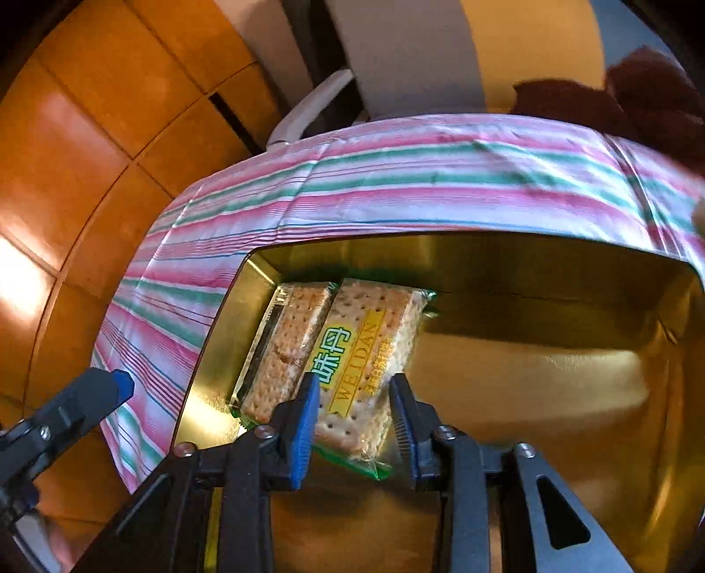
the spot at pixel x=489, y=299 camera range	0.134 m
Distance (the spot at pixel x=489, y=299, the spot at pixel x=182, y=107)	1.017 m
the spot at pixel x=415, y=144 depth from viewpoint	0.226 m
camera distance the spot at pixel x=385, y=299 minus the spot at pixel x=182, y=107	-0.431 m
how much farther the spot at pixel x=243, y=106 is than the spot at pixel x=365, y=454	0.663 m
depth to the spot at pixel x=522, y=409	0.104 m
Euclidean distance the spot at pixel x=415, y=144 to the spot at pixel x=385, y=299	0.184 m
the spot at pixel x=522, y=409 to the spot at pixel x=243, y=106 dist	1.178 m
